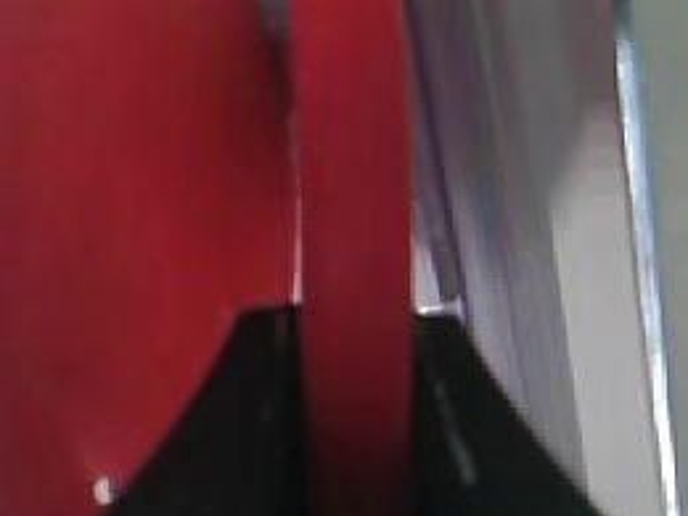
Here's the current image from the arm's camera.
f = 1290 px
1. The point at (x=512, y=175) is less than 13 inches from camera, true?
Yes.
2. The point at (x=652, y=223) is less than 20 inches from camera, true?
Yes.
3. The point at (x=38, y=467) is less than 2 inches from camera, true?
No.
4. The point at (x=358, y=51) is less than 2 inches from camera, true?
No.
